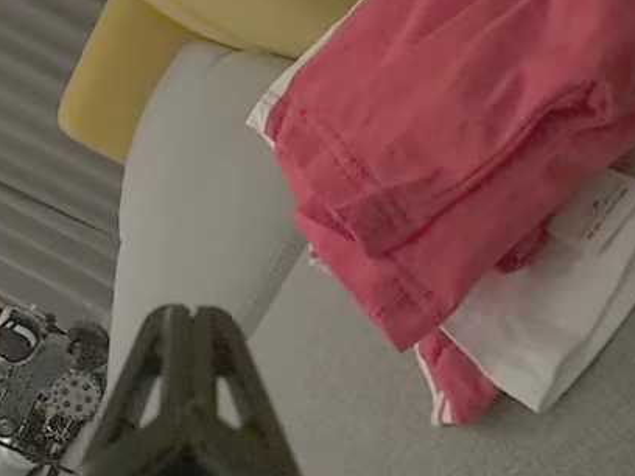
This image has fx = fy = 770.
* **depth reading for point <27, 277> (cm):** 379.0
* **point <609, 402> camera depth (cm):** 22.6
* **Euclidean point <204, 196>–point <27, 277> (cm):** 311.4
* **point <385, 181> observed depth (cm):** 25.1
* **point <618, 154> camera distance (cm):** 23.0
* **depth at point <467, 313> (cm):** 27.1
